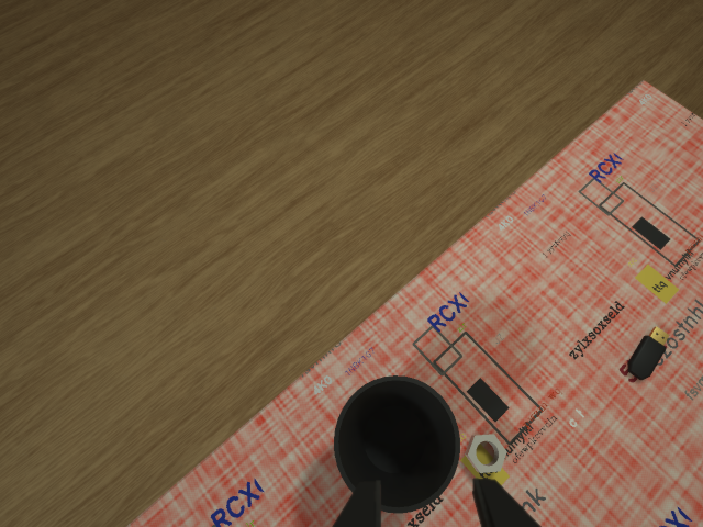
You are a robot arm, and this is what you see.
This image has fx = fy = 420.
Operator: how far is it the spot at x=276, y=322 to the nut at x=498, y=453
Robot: 85.6cm or so.
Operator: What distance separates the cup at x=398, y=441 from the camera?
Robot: Depth: 32.4cm.
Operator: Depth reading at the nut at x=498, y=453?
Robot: Depth: 30.7cm.
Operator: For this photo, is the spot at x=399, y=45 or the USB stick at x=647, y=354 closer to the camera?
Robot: The USB stick at x=647, y=354 is in front.
